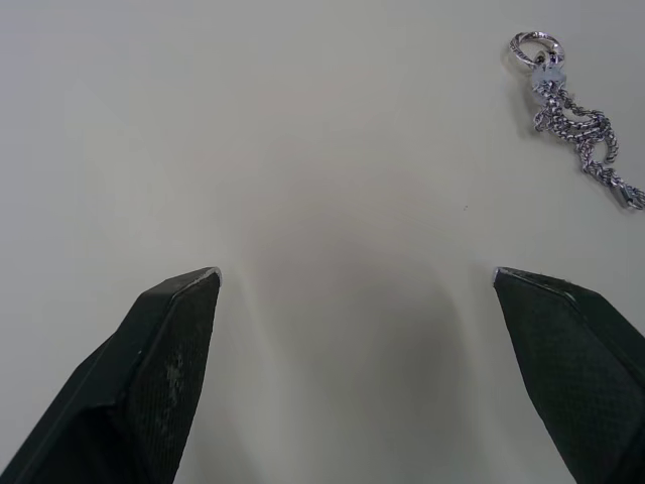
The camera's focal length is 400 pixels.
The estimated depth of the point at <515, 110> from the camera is one hundred forty-four millimetres.
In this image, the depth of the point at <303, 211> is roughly one hundred twenty-eight millimetres.
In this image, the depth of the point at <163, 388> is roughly sixty-five millimetres.
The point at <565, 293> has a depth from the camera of seventy-three millimetres.
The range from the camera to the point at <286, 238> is one hundred twenty-five millimetres.
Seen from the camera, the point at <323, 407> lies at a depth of one hundred eleven millimetres.
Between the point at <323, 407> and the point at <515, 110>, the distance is one hundred twenty-three millimetres.
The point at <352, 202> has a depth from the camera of one hundred twenty-nine millimetres.
